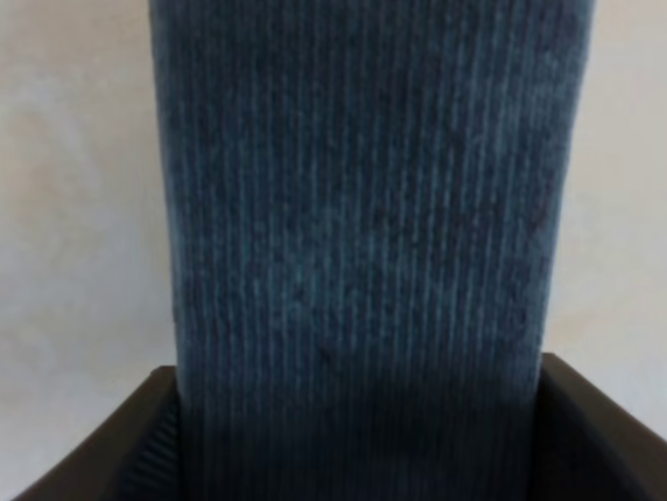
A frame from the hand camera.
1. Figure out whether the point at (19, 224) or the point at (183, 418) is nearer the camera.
the point at (183, 418)
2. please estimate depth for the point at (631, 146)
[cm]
~19.6 cm
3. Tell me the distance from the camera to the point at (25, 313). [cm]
~21.4 cm
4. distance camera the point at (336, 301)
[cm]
~10.1 cm
